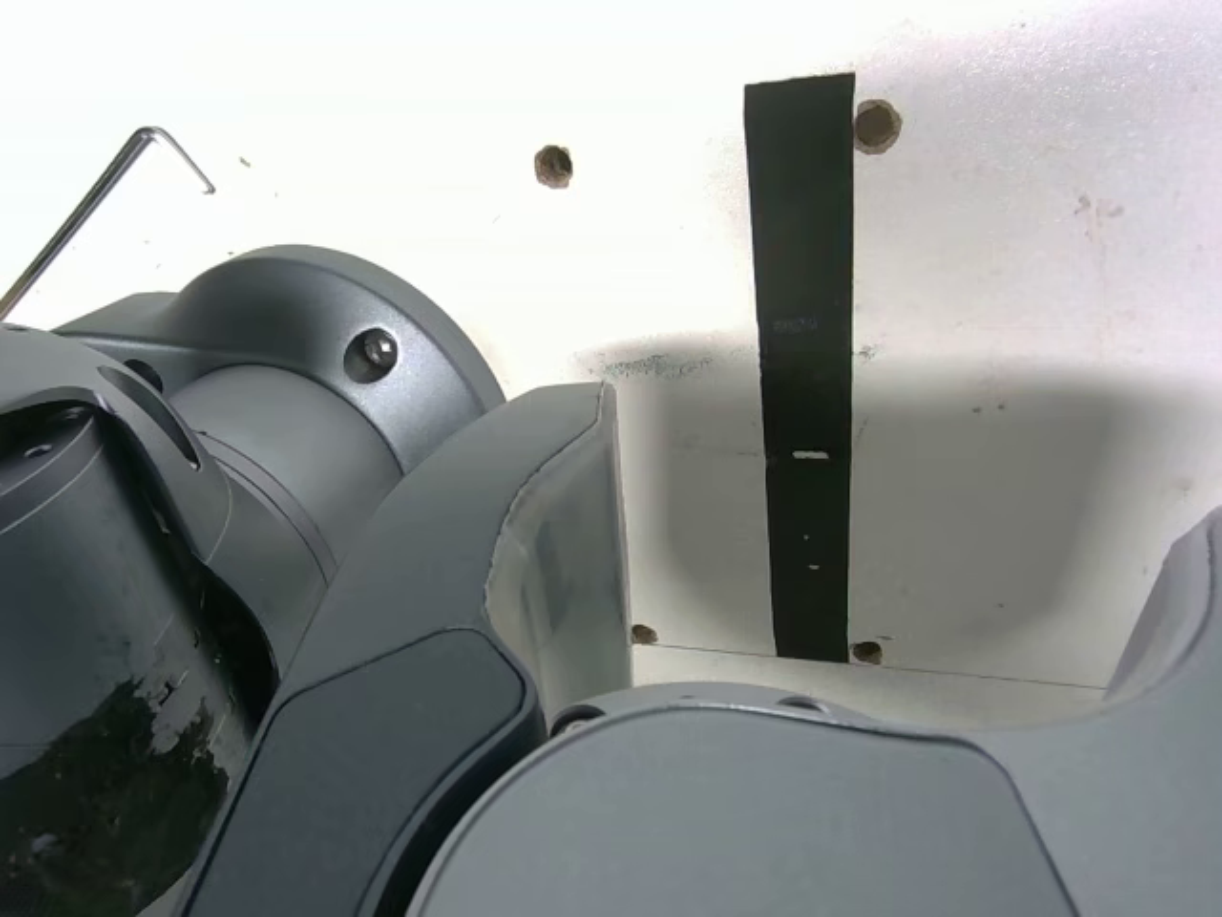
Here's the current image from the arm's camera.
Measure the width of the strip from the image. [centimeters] 1.9 centimeters
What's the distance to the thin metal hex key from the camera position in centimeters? 19.1 centimeters
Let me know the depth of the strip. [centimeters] 16.6 centimeters
